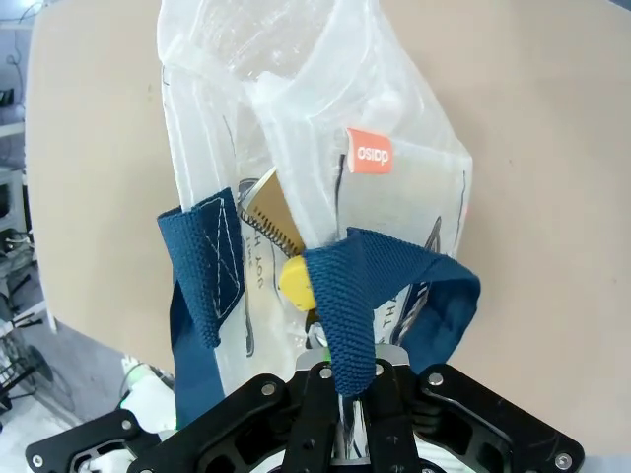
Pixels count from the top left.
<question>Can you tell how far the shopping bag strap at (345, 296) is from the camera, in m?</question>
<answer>0.091m</answer>
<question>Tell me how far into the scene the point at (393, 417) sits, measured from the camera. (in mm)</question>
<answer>82mm</answer>
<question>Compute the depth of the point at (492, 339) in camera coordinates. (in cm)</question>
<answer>36.9cm</answer>
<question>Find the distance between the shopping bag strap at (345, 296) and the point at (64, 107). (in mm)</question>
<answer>539mm</answer>
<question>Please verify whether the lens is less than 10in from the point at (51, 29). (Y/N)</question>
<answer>N</answer>
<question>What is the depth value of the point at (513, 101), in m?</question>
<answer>0.286m</answer>
